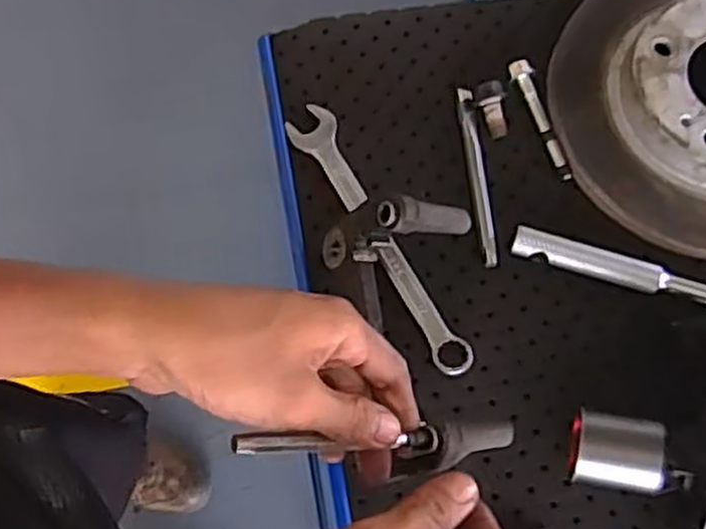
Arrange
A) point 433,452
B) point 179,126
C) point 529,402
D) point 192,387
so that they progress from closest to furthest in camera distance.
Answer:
point 192,387
point 433,452
point 529,402
point 179,126

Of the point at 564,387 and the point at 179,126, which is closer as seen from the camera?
the point at 564,387

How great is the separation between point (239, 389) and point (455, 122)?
0.291m

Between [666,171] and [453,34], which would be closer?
[666,171]

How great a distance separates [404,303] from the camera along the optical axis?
510 mm

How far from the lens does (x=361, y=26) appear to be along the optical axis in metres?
0.581

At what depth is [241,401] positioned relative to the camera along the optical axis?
350 millimetres

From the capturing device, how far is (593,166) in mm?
543

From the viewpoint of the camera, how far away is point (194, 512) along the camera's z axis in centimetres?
140.1

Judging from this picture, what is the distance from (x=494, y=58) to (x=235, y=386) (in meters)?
0.337

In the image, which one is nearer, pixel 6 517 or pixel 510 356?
pixel 6 517

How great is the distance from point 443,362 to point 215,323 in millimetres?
191

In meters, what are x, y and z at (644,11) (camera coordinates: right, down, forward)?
(0.207, -0.180, 0.572)

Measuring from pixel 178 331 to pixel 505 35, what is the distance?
363mm

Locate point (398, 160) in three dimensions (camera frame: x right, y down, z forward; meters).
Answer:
(0.031, -0.071, 0.550)

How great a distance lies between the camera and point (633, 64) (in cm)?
54.0

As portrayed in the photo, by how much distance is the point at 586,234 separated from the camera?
20.86 inches

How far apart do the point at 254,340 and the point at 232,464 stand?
3.795ft

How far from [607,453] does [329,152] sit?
10.30 inches

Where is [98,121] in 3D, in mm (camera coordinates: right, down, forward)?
(-748, -418, 2369)

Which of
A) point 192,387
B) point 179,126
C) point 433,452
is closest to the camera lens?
point 192,387

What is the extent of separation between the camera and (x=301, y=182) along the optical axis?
541 mm

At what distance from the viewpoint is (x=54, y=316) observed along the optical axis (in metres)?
0.332
